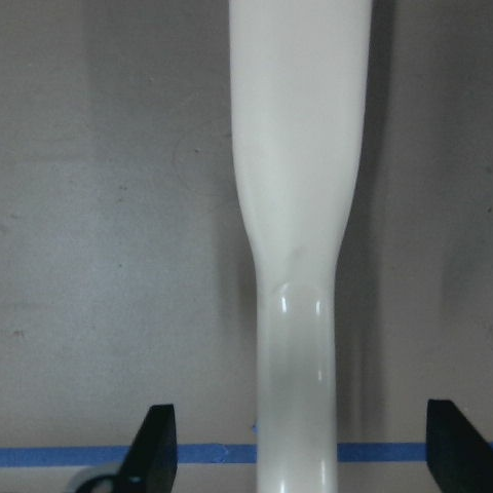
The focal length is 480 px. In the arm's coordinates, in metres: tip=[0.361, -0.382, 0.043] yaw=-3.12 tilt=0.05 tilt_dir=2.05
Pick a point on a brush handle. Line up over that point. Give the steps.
Brush handle: pixel (298, 50)
Where the gripper would land: (298, 418)
Error right in the image ≈ -0.001 m
Error up in the image ≈ 0.113 m
Image right, in the arm's axes = (cos(yaw), sin(yaw)) = (cos(-3.12), sin(-3.12)) = (-1.000, -0.022)
Image up, in the arm's axes = (-sin(yaw), cos(yaw)) = (0.022, -1.000)
Move = error right * image right + error up * image up = -0.001 * (-1.000, -0.022) + 0.113 * (0.022, -1.000) = (0.003, -0.113) m
New position = tip + move = (0.361, -0.382) + (0.003, -0.113) = (0.364, -0.495) m
Distance to move = sqrt(0.003^2 + (-0.113)^2) = 0.113 m
Already lined up (within 0.02 m)? 0.113 >= 0.02, so no
